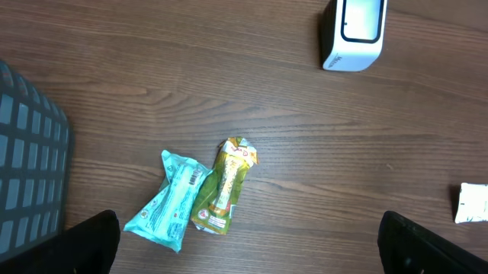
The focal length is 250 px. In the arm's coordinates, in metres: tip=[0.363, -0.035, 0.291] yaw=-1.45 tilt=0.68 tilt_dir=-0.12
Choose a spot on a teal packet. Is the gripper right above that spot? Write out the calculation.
Teal packet: at (158, 224)
Going straight down, the gripper lands at: (209, 198)
Gap right in the picture: about -0.068 m
Gap up in the picture: about -0.035 m
Picture right, in the arm's axes = (cos(yaw), sin(yaw)) = (cos(-1.45), sin(-1.45)) = (0.121, -0.993)
Picture up, in the arm's axes = (-sin(yaw), cos(yaw)) = (0.993, 0.121)
Move = gap right * picture right + gap up * picture up = -0.068 * (0.121, -0.993) + (-0.035) * (0.993, 0.121) = (-0.043, 0.063) m
New position = tip + move = (0.363, -0.035) + (-0.043, 0.063) = (0.320, 0.028) m
Length of the move = sqrt((-0.043)^2 + 0.063^2) = 0.076 m
Lined up (within 0.02 m)? 0.076 >= 0.02, so no
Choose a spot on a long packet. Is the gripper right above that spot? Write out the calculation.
Long packet: at (216, 202)
Going straight down, the gripper lands at: (209, 198)
Gap right in the picture: about 0.009 m
Gap up in the picture: about -0.005 m
Picture right, in the arm's axes = (cos(yaw), sin(yaw)) = (cos(-1.45), sin(-1.45)) = (0.121, -0.993)
Picture up, in the arm's axes = (-sin(yaw), cos(yaw)) = (0.993, 0.121)
Move = gap right * picture right + gap up * picture up = 0.009 * (0.121, -0.993) + (-0.005) * (0.993, 0.121) = (-0.004, -0.010) m
New position = tip + move = (0.363, -0.035) + (-0.004, -0.010) = (0.359, -0.045) m
Length of the move = sqrt((-0.004)^2 + (-0.010)^2) = 0.011 m
Lined up (within 0.02 m)? 0.011 < 0.02, so yes
